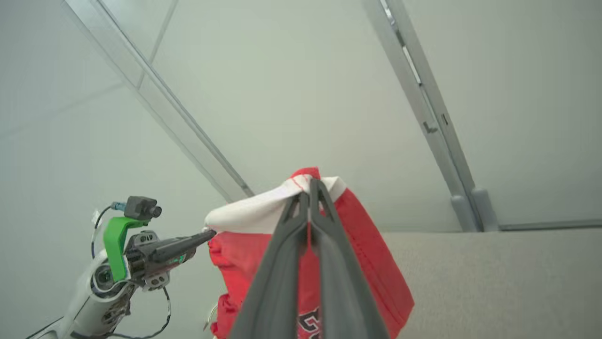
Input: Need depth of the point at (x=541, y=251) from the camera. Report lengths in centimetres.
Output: 26.8
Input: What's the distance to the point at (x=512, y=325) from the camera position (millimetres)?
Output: 237
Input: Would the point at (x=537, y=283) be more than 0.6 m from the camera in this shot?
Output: No
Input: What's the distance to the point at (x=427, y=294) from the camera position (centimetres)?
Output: 31.2
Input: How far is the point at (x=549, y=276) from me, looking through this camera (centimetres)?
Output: 24.6
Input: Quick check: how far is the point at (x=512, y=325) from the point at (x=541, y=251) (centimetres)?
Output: 9.8
